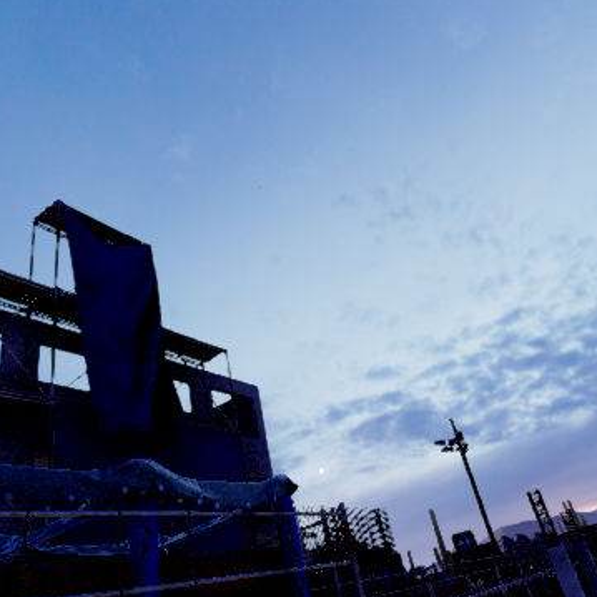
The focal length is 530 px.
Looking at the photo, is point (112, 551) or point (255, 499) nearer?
point (255, 499)

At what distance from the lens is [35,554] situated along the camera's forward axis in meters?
5.83

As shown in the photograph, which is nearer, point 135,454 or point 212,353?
point 135,454

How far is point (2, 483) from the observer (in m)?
3.64

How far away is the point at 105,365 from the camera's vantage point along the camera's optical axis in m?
18.3

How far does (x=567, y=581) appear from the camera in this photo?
63.4ft

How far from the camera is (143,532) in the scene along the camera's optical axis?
4.27 m

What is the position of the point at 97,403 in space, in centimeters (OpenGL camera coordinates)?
(-610, -329, -1715)

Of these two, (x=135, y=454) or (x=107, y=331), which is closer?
(x=135, y=454)

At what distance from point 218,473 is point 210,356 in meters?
6.09

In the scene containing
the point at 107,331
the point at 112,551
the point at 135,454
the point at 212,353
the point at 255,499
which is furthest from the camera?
the point at 212,353

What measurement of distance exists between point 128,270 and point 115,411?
6.30 m

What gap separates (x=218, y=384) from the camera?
25706 millimetres

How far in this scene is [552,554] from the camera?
19.9 m

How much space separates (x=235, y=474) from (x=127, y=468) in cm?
1752

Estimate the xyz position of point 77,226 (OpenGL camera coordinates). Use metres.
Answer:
(-7.99, 2.56, -20.69)

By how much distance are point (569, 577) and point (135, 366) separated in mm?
18198

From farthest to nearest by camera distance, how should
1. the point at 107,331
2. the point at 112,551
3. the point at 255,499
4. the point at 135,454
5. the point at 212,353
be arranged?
the point at 212,353, the point at 107,331, the point at 135,454, the point at 112,551, the point at 255,499

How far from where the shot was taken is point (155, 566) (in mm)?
4208

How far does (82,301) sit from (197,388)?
7.31m

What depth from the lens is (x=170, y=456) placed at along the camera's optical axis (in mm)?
18952

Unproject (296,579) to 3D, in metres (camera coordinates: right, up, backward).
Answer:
(0.00, -2.86, -5.34)

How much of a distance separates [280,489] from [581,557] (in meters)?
24.3
